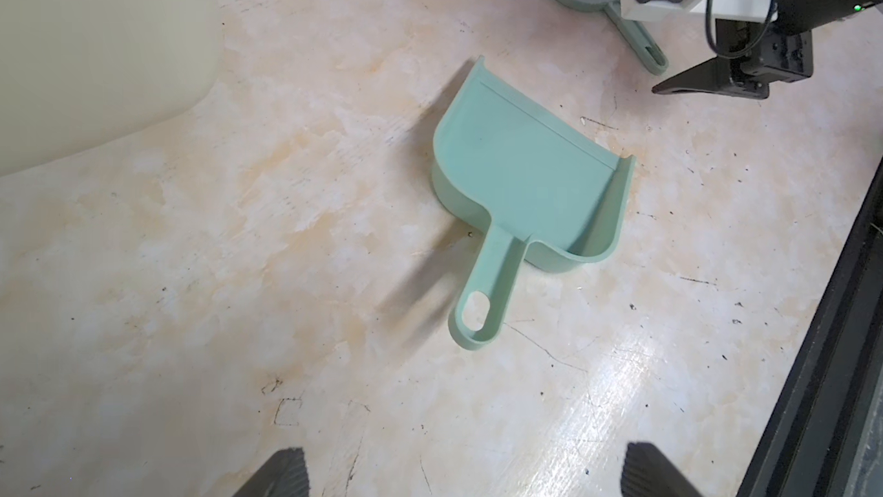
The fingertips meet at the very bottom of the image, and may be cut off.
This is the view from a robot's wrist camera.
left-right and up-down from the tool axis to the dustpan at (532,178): 5.8 cm right, 2.6 cm down
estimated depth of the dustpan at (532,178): 32.2 cm
